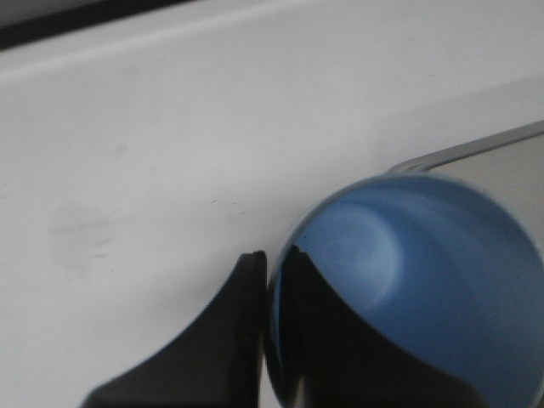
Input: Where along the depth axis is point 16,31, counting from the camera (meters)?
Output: 0.274 m
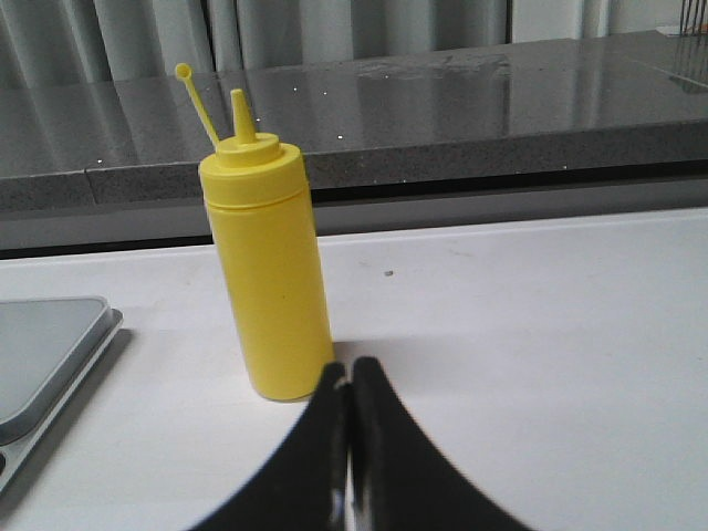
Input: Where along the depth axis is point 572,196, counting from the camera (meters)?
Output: 0.577 m
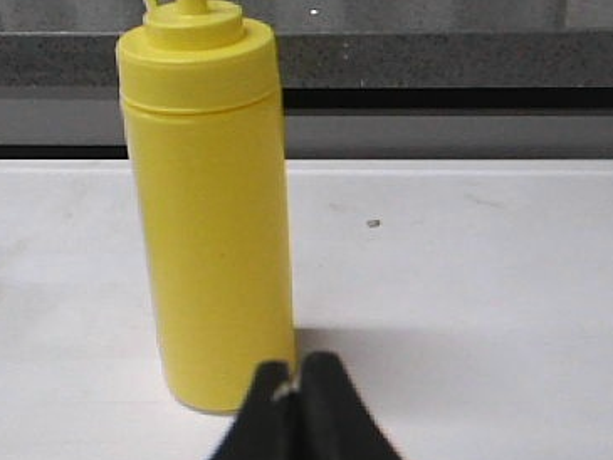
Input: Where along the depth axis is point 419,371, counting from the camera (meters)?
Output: 0.395 m
